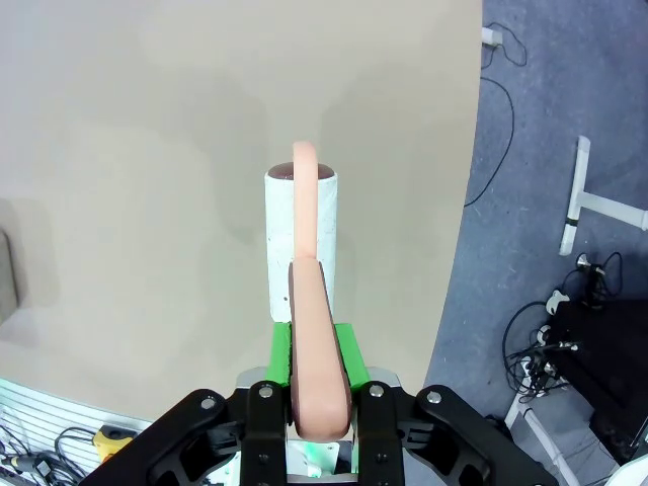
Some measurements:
Roughly how far is the lint roller near x=301, y=237 from the beige-brown table near x=152, y=152 in the actual scene in millimeters? Tell me briefly.
Around 217 mm, point to point.
Guess how far the lint roller near x=301, y=237 is from the lens. Answer in millimeters. Answer in a sentence.
Its depth is about 187 mm.
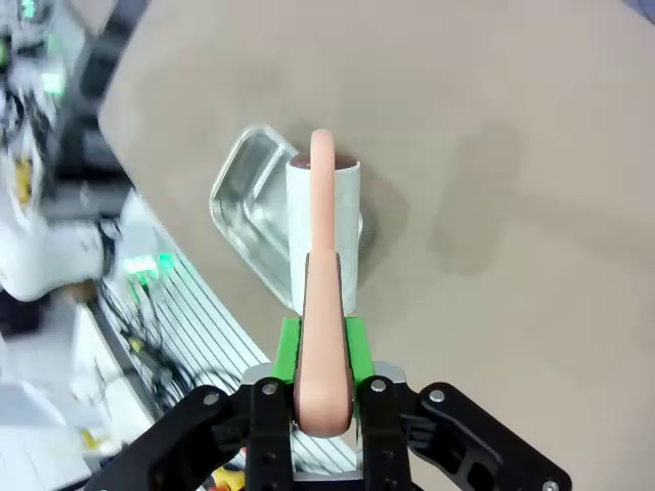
Roughly how far is pixel x=489, y=110 from the roller near x=323, y=220 in the actual scene in millimeters? Tell me briefly.
Around 244 mm, point to point.
Guess how far pixel x=311, y=254 is from the lens. Answer in millimeters. Answer in a sentence.
Its depth is about 177 mm.
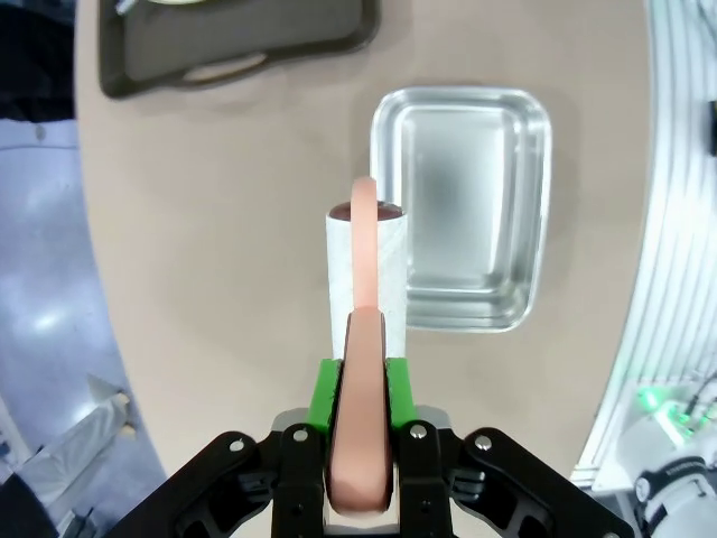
Roughly how far is pixel x=390, y=137 from pixel x=81, y=184 in the actual scene in millimeters? Tell me briefly.
Around 1604 mm, point to point.
Guess how far pixel x=81, y=184 is from the lens. Answer in millimeters. Answer in a sentence.
Its depth is about 1373 mm.
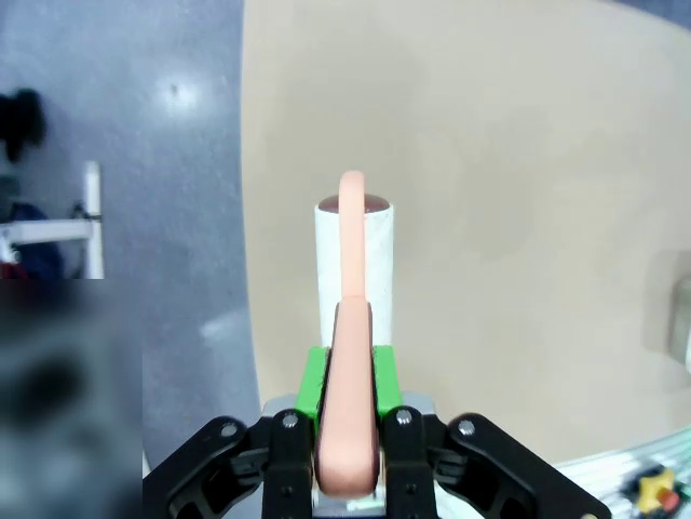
Roughly how far is pixel x=312, y=195 from the lint roller near x=353, y=261 in the actual scene in millimeters? Tell me briefly.
Around 230 mm, point to point.
Guess how far the lint roller near x=353, y=261 is from the lens. Answer in millimeters. Answer in a sentence.
Its depth is about 175 mm.
